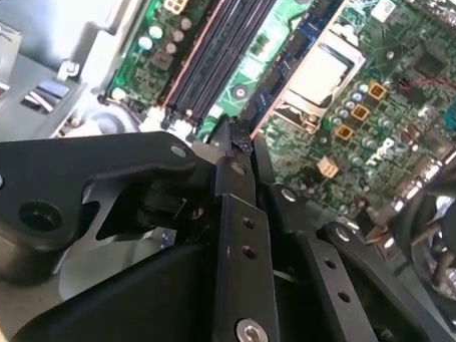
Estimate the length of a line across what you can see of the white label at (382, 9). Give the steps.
Real size: about 1.4 cm
Endpoints: (376, 19), (390, 0)
Size in the image = sqrt((390 - 376)^2 + (19 - 0)^2) = 24 px
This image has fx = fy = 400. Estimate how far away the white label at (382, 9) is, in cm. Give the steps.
Distance = focal length * real size / size in the image = 400 * 1.4 / 24 = 23.3 cm
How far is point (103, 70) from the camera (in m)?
0.273
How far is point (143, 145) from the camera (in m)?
0.106
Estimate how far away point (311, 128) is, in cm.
29.2
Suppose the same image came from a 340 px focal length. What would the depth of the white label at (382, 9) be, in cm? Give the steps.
Distance = focal length * real size / size in the image = 340 * 1.4 / 24 = 19.8 cm
